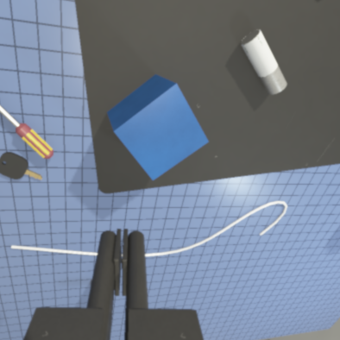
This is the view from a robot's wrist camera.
Query: Depth to the screwdriver @ <20, 127>, please.
(1) 0.060 metres
(2) 0.204 metres
(3) 0.111 metres
Result: 2
Query: Estimate the camera's range to the battery @ <263, 62>.
(1) 0.089 metres
(2) 0.250 metres
(3) 0.419 metres
(4) 0.149 metres
Result: 2
Query: Could you check which is nearer to the camera, point <244, 59> or the block @ <157, 125>?
(1) the block @ <157, 125>
(2) point <244, 59>
Result: 1
Query: How much farther than point <29, 71> is point <102, 104> from the camera?
(1) 0.091 metres
(2) 0.021 metres
(3) 0.056 metres
(4) 0.035 metres
Result: 4
Query: The key @ <14, 166> from the screwdriver @ <20, 127>, distance?
(1) 0.049 metres
(2) 0.156 metres
(3) 0.072 metres
(4) 0.106 metres
Result: 1
